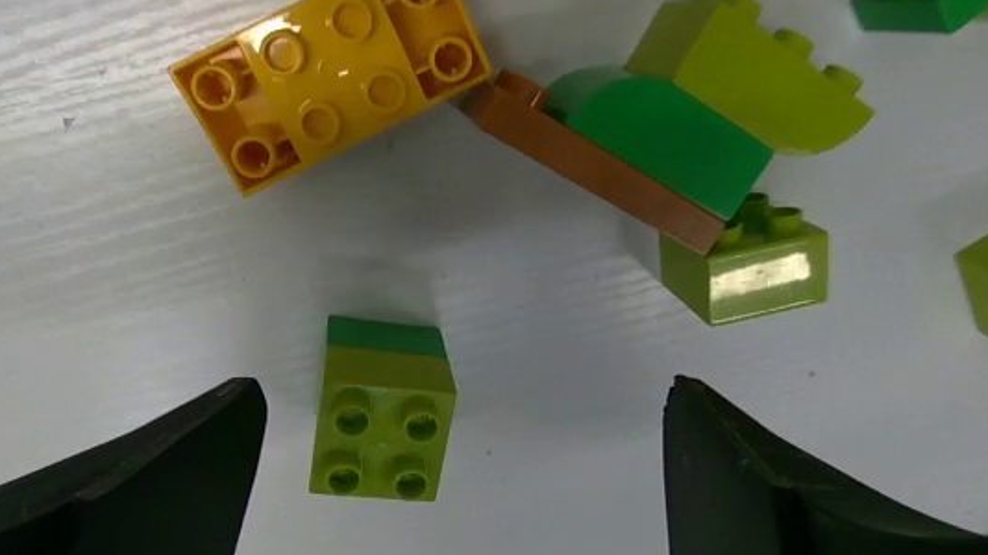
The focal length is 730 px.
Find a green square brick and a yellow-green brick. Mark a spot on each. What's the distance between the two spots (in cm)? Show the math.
Green square brick: at (387, 402), depth ≈ 17.0 cm
Yellow-green brick: at (753, 74), depth ≈ 15.8 cm
Gap in the image plane ≈ 10.9 cm
Depth gap = 17.0 − 15.8 = 1.2 cm
Straight-line distance = √(gap in the image plane² + depth gap²) = √(10.9² + 1.2²) = 11.0 cm
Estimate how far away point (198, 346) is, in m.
0.197
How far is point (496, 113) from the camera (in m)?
0.154
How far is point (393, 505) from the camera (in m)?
0.226
